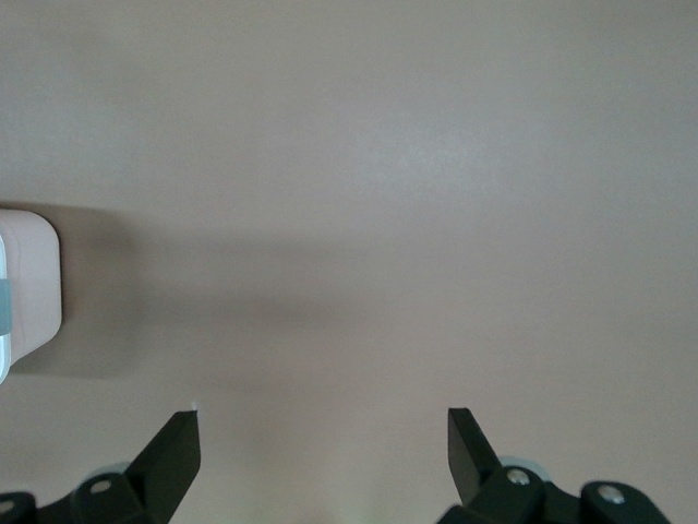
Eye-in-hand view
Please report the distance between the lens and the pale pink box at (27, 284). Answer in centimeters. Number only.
52.2
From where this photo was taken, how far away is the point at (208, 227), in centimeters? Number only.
59.9
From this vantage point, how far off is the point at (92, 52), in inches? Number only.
22.1
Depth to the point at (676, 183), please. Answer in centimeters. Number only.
57.9
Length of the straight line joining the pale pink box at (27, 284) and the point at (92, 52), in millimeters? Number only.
316
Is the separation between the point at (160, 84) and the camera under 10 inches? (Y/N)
N
